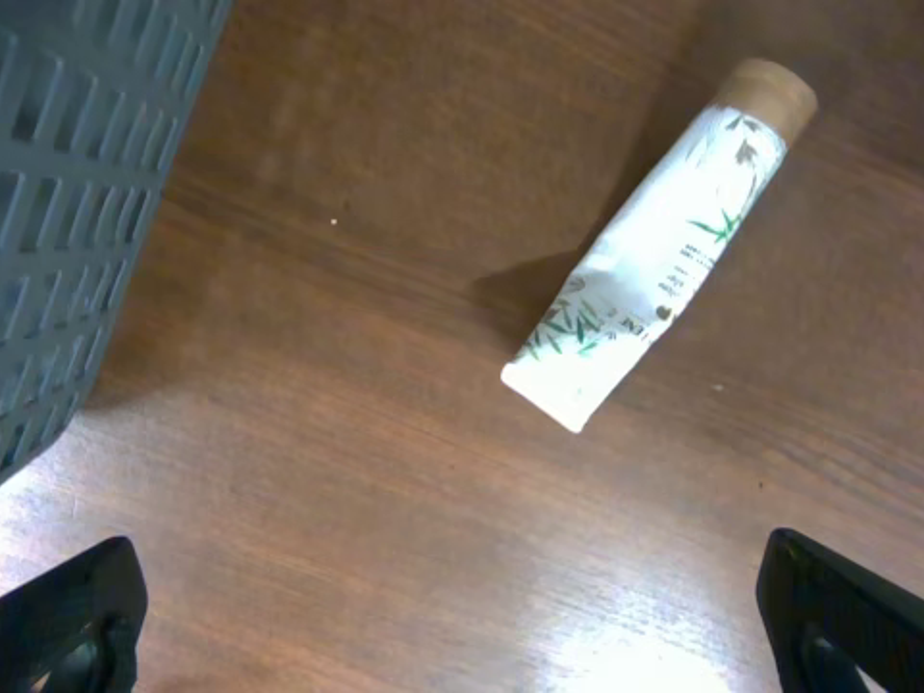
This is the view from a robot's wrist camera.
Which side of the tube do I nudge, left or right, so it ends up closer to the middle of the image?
right
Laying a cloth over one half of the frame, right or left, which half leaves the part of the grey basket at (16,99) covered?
left
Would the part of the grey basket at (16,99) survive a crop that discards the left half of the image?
no
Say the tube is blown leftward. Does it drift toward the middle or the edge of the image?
the middle
